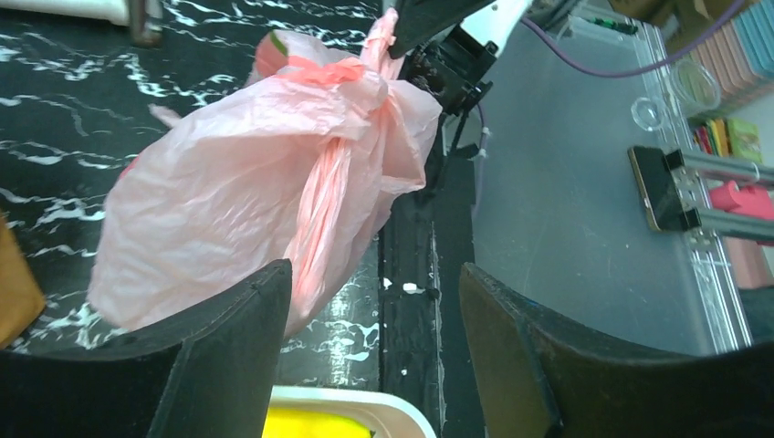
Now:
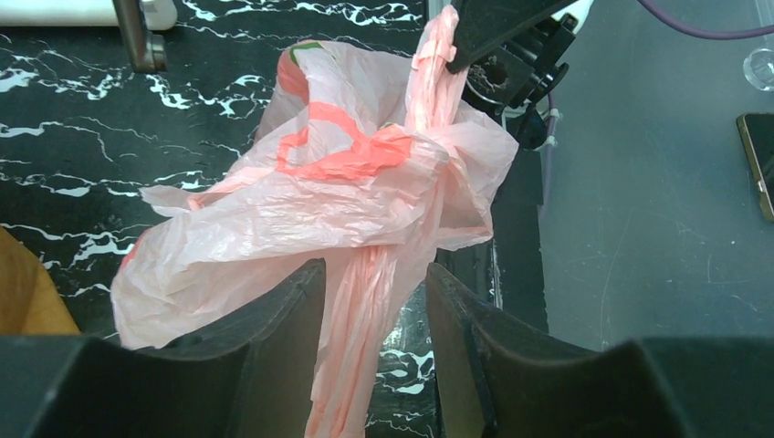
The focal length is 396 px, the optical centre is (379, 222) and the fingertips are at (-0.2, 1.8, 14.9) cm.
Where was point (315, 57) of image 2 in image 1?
[293, 34]
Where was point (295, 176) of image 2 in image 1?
[284, 79]
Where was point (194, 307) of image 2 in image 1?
[189, 198]
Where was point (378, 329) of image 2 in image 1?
[335, 208]
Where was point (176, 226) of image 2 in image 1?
[185, 123]
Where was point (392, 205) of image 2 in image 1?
[349, 112]
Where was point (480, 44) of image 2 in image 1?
[413, 38]
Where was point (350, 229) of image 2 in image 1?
[320, 121]
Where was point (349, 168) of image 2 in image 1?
[321, 75]
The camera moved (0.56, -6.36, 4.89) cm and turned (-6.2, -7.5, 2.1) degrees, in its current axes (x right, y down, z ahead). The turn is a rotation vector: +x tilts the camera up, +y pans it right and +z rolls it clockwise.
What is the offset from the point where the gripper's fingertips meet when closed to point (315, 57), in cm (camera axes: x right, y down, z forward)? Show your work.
In image 1: (293, 34)
Lens distortion: small
Corrected for the turn = (293, 34) rotated by (6.2, 7.5, -2.1) degrees = (335, -14)
Disparity in y = -14 - 57 = -71 px
Pixels from centre = -14 - 222 = -236 px
Depth = (focal length * move down - pixels from centre * move ahead) / disparity = (396 * (-6.36) - (-236) * 4.89) / (-71) = (-2518.56 - (-1154.04)) / (-71) = -1364.52 / (-71) = 19.2 cm
Right of the camera = (x - centre x) * depth / focal length = (315 - 379) * 19.2 / 396 = -3.1 cm
Down from the camera = (y - centre y) * depth / focal length = (57 - 222) * 19.2 / 396 = -8.0 cm
Offset = (right, down, depth) - fingertips = (-3.1, -8.0, 19.2) - (-0.2, 1.8, 14.9) = (-2.9, -9.8, 4.3) cm
Between the fingers? no
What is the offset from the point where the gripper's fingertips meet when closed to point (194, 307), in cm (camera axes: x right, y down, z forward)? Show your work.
In image 1: (189, 198)
Lens distortion: small
Corrected for the turn = (189, 198) rotated by (6.2, 7.5, -2.1) degrees = (246, 163)
Disparity in y = 163 - 307 = -144 px
Pixels from centre = 163 - 222 = -59 px
Depth = (focal length * move down - pixels from centre * move ahead) / disparity = (396 * (-6.36) - (-59) * 4.89) / (-144) = (-2518.56 - (-288.51)) / (-144) = -2230.05 / (-144) = 15.5 cm
Right of the camera = (x - centre x) * depth / focal length = (194 - 379) * 15.5 / 396 = -7.2 cm
Down from the camera = (y - centre y) * depth / focal length = (307 - 222) * 15.5 / 396 = 3.3 cm
Offset = (right, down, depth) - fingertips = (-7.2, 3.3, 15.5) - (-0.2, 1.8, 14.9) = (-7.0, 1.5, 0.6) cm
Between the fingers? no
